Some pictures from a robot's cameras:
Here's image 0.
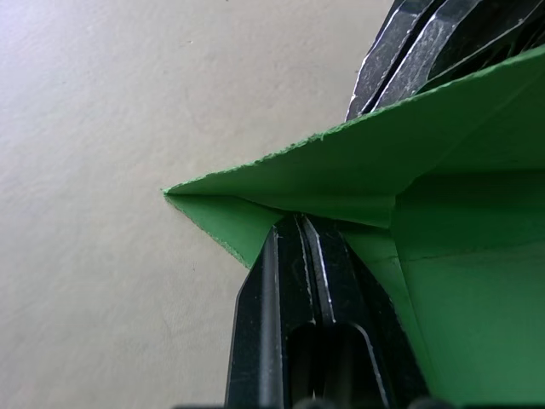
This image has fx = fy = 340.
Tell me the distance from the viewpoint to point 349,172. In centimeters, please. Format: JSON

{"value_cm": 8.1}

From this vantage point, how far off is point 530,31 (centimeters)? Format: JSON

{"value_cm": 7.6}

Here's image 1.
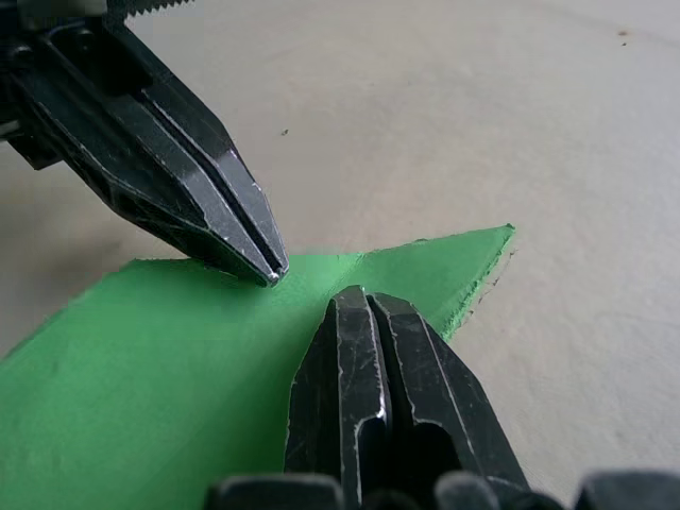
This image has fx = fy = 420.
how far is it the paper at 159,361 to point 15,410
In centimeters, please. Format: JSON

{"value_cm": 3.3}

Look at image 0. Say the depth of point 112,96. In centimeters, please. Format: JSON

{"value_cm": 13.8}

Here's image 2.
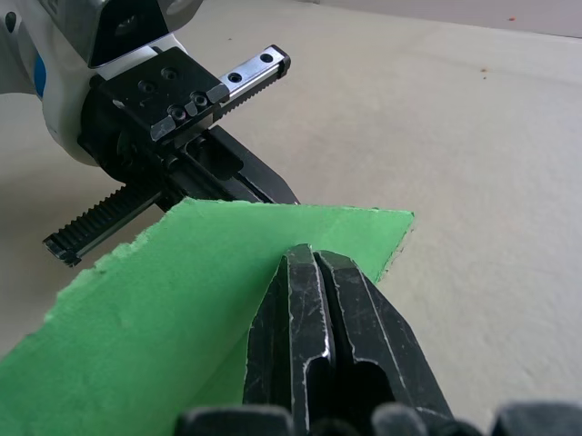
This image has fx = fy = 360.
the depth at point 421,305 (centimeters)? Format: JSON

{"value_cm": 12.5}

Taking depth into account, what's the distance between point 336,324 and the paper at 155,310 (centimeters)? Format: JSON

{"value_cm": 5.3}

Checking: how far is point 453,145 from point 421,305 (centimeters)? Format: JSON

{"value_cm": 9.7}

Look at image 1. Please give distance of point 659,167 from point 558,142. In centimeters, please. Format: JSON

{"value_cm": 3.1}

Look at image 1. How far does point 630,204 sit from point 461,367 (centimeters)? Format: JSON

{"value_cm": 9.3}

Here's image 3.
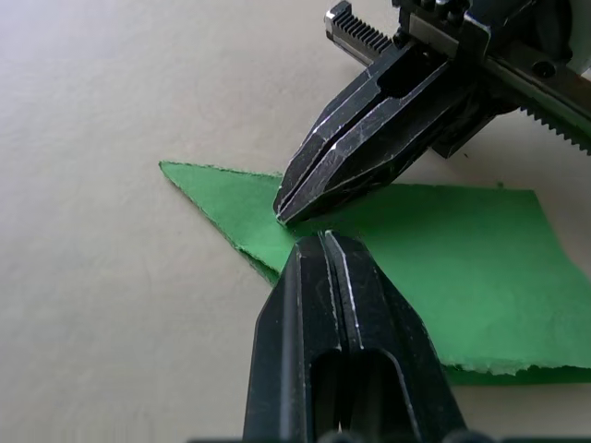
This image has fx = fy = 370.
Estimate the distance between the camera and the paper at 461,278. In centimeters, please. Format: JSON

{"value_cm": 11.2}

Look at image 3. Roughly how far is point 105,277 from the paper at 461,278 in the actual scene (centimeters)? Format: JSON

{"value_cm": 10.8}

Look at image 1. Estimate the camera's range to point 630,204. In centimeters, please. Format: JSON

{"value_cm": 12.4}

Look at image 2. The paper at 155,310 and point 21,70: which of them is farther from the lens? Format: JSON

{"value": "point 21,70"}

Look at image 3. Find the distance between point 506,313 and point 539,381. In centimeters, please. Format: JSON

{"value_cm": 1.9}

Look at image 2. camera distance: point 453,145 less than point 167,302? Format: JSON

{"value": false}

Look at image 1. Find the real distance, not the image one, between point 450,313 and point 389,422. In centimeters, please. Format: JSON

{"value_cm": 4.9}

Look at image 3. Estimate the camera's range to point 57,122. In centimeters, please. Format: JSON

{"value_cm": 13.8}

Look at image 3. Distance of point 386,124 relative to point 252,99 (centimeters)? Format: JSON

{"value_cm": 7.3}

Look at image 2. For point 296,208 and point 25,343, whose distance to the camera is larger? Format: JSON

{"value": "point 296,208"}

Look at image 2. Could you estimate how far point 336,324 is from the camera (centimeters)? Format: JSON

{"value_cm": 6.6}

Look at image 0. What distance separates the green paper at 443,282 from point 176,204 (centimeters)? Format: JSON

{"value_cm": 8.3}

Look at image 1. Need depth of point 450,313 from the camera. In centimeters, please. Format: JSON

{"value_cm": 10.4}

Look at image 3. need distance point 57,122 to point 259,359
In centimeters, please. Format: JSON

{"value_cm": 13.1}

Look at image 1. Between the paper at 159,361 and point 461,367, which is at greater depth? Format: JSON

{"value": "paper at 159,361"}

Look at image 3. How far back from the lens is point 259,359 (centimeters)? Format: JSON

{"value_cm": 6.1}

